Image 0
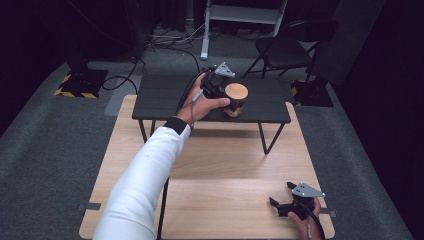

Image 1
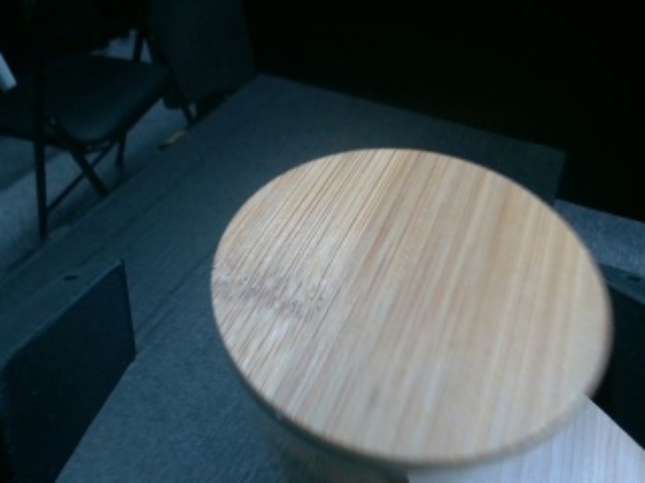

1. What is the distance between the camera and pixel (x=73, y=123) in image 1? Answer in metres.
I'd estimate 1.09m.
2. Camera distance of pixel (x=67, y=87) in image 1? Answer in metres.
The camera is 1.22m from pixel (x=67, y=87) in image 1.
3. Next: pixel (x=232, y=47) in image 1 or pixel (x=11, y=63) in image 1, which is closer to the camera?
Should be pixel (x=232, y=47) in image 1.
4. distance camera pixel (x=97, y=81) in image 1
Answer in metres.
Somewhere near 1.24m.
